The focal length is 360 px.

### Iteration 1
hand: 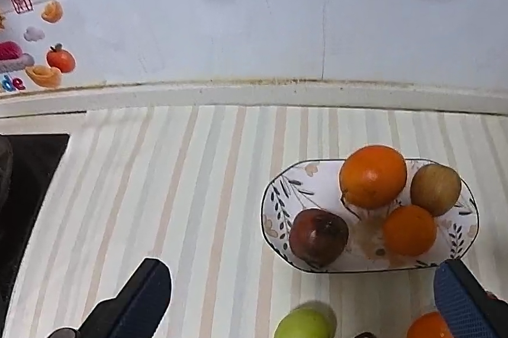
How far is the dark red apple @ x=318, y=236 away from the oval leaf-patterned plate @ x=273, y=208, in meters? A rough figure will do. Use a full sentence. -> The distance from the dark red apple @ x=318, y=236 to the oval leaf-patterned plate @ x=273, y=208 is 0.09 meters.

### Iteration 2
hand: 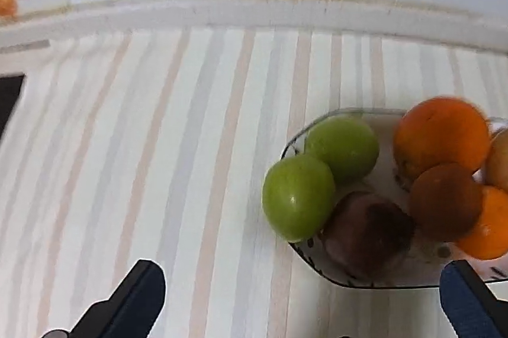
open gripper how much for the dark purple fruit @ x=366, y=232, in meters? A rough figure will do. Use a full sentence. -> Measured across, the dark purple fruit @ x=366, y=232 comes to 0.05 meters.
